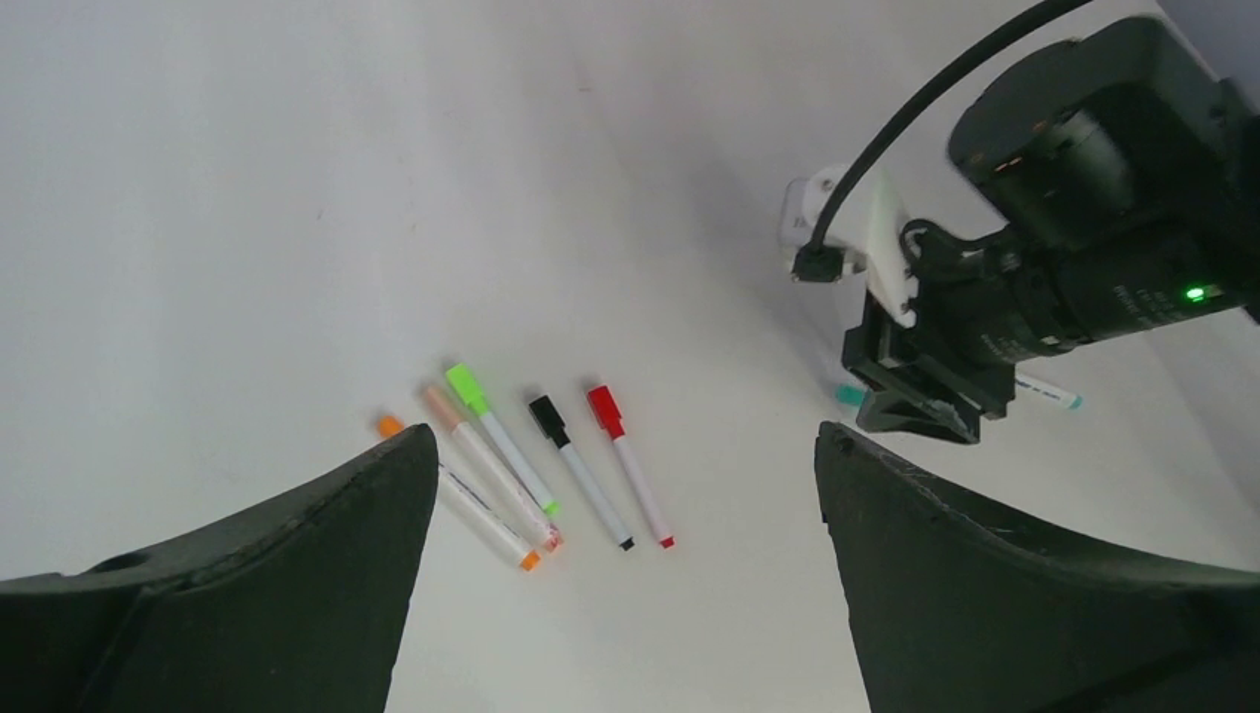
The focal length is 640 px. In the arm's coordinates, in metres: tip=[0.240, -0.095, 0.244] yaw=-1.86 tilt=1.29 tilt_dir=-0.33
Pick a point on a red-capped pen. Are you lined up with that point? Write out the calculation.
Red-capped pen: at (601, 400)
Spot straight below the gripper: (568, 552)
Offset right in the picture ≈ 0.017 m
Offset up in the picture ≈ 0.091 m
Picture right, in the arm's axes = (cos(yaw), sin(yaw)) = (cos(-1.86), sin(-1.86)) = (-0.285, -0.958)
Picture up, in the arm's axes = (-sin(yaw), cos(yaw)) = (0.958, -0.285)
Move = offset right · picture right + offset up · picture up = 0.017 · (-0.285, -0.958) + 0.091 · (0.958, -0.285) = (0.082, -0.042) m
Target = tip + move = (0.240, -0.095) + (0.082, -0.042) = (0.322, -0.137) m
Distance to move = √(0.082² + (-0.042)²) = 0.092 m
Lined up (within 0.02 m)? 0.092 ≥ 0.02, so no
